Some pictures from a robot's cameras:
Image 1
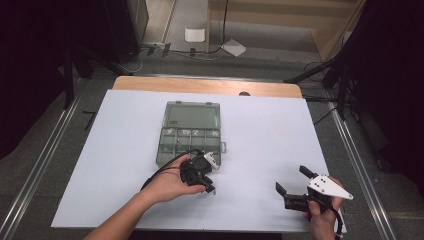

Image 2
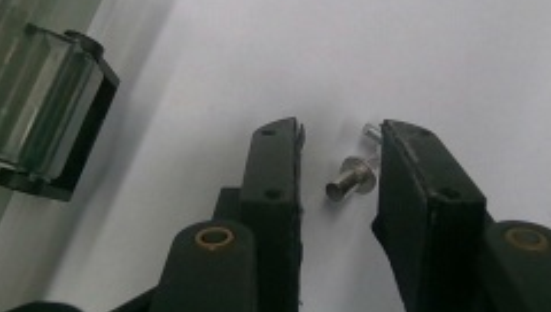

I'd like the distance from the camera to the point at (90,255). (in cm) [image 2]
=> 10.5 cm
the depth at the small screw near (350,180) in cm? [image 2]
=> 11.6 cm
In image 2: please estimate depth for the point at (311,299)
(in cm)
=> 11.4 cm
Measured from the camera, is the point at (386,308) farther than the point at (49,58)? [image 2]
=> Yes
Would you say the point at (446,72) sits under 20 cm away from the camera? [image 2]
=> Yes
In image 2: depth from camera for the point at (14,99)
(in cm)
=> 7.2 cm
